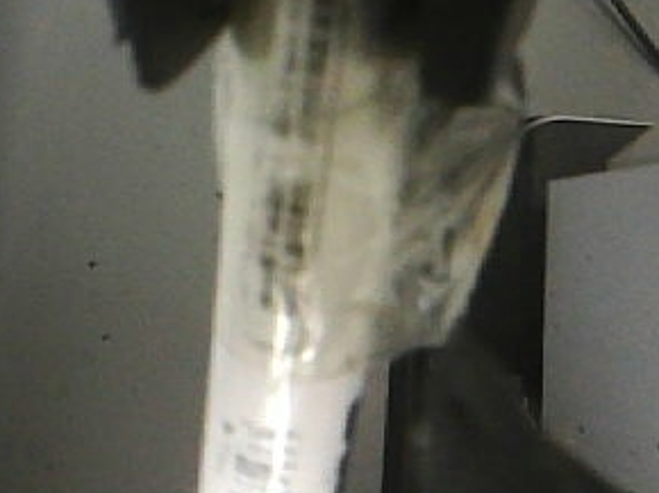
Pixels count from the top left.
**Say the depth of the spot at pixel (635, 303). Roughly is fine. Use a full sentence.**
The spot at pixel (635, 303) has a depth from the camera of 738mm.

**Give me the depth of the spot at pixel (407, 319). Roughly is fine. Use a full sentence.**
Judging by eye, the spot at pixel (407, 319) is 98mm from the camera.

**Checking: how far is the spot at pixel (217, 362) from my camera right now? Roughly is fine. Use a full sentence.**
The z-distance from the camera to the spot at pixel (217, 362) is 101mm.

